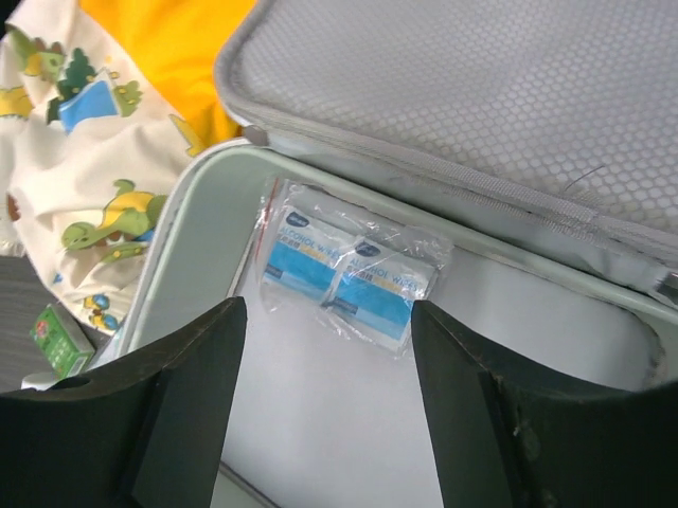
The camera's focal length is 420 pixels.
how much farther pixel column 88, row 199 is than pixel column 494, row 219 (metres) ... 0.11
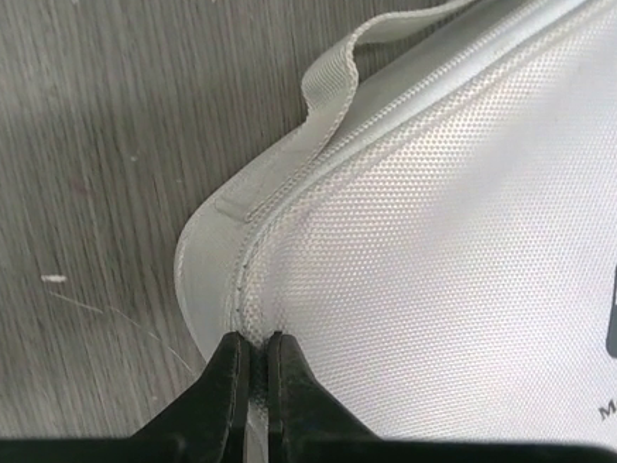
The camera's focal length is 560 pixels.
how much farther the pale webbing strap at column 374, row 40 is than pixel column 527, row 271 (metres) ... 0.06
